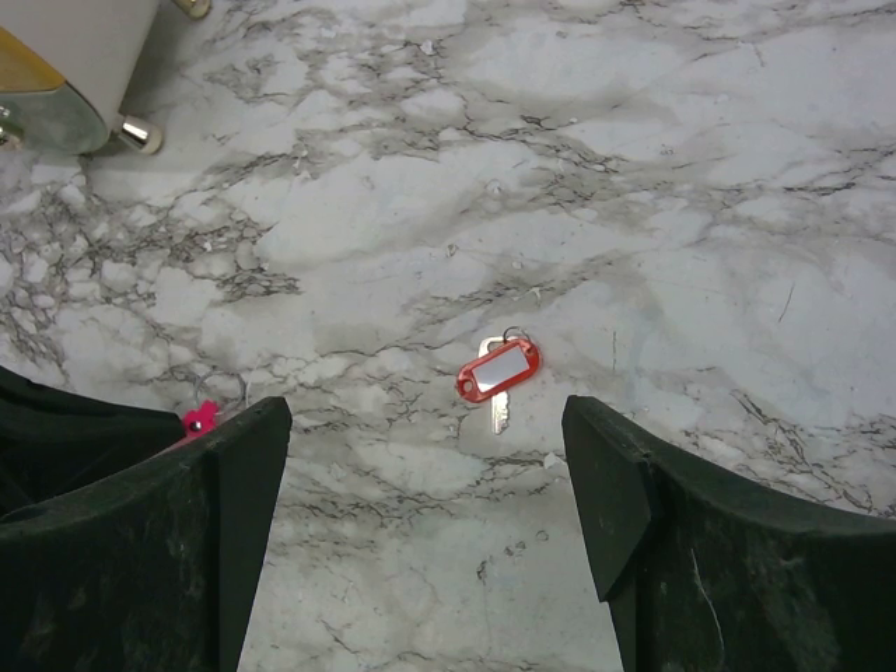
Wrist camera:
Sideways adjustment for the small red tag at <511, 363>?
Right by 4.1cm.
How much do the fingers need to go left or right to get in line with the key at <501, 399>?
Right by 3.6cm.
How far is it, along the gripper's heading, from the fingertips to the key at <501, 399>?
8.2cm.
